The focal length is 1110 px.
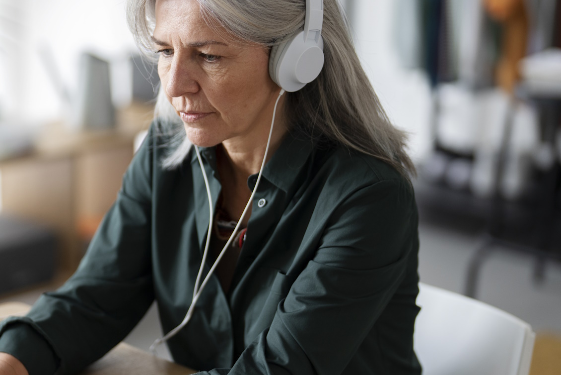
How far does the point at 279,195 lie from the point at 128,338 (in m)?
0.40

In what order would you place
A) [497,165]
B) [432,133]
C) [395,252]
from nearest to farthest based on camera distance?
[395,252] < [497,165] < [432,133]

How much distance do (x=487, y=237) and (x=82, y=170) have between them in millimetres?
1365

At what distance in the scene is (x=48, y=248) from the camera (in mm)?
3401

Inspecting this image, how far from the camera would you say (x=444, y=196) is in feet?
14.3

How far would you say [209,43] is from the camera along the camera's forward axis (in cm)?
139

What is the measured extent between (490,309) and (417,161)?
2975mm

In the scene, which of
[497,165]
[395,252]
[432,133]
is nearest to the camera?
[395,252]

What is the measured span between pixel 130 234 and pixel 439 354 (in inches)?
18.4

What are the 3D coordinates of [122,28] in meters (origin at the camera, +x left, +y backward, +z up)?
(0.65, -4.52, 0.65)

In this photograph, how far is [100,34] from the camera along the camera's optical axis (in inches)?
175

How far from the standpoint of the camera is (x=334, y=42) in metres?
1.46

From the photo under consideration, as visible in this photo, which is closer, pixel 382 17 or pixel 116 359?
pixel 116 359

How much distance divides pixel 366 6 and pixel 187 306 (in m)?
3.70

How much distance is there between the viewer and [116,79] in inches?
162

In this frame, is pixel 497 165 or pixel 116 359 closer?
pixel 116 359

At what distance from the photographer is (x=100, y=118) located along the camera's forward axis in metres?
3.49

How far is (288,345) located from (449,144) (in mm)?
3360

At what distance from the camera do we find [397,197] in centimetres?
140

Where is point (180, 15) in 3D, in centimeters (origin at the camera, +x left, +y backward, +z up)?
(13, -139, 22)

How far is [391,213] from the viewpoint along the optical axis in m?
1.38

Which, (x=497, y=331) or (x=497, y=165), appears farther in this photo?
(x=497, y=165)

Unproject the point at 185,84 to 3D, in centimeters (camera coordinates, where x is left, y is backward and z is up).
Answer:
(12, -140, 13)
